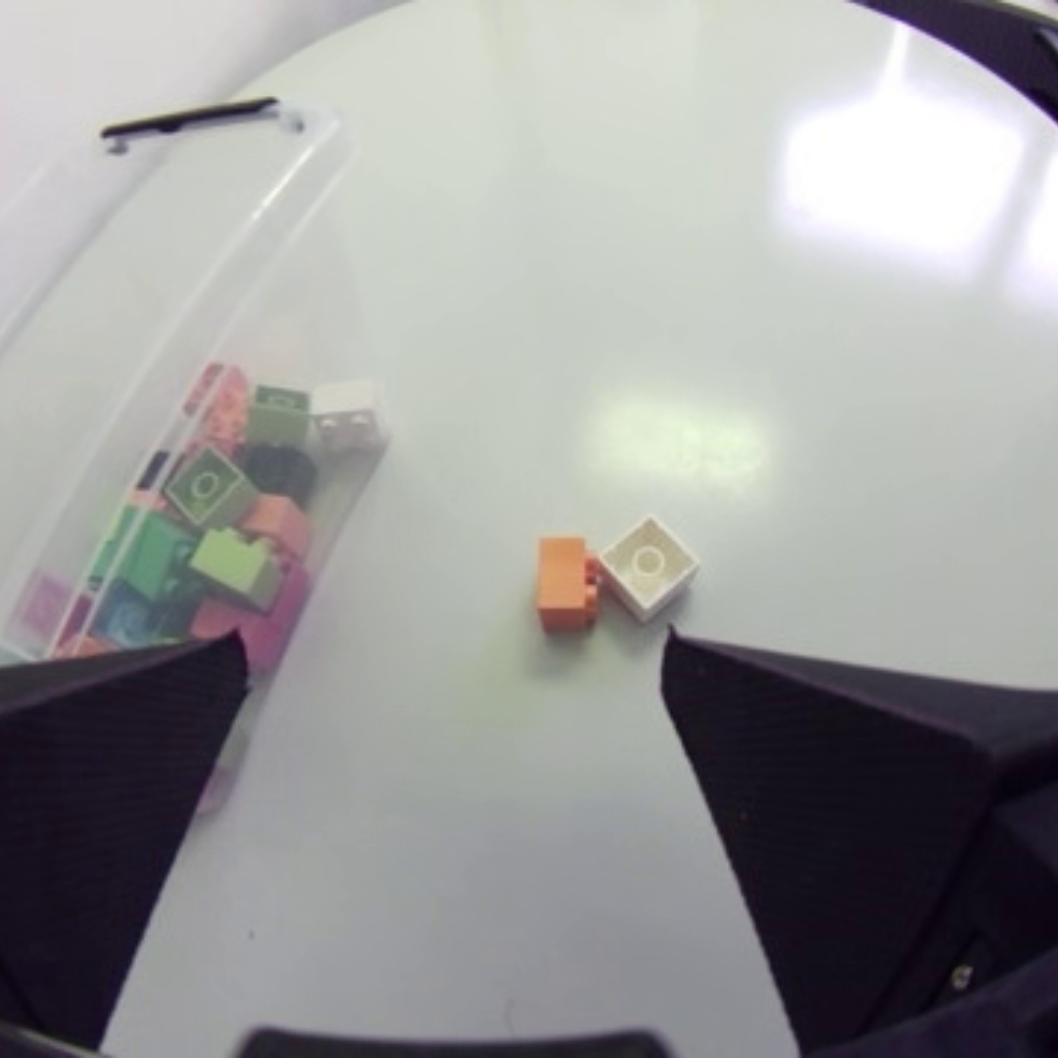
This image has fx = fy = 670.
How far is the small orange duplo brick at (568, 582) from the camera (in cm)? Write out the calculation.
True size ≈ 3.8 cm
Opposite edges: (568, 539), (568, 630)
Size in pixels = 630 - 539 = 91 px
Distance = focal length · true size / size in pixels = 670 · 3.8 / 91 = 28.0 cm
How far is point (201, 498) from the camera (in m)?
0.210
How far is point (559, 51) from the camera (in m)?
0.559
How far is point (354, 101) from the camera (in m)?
0.576
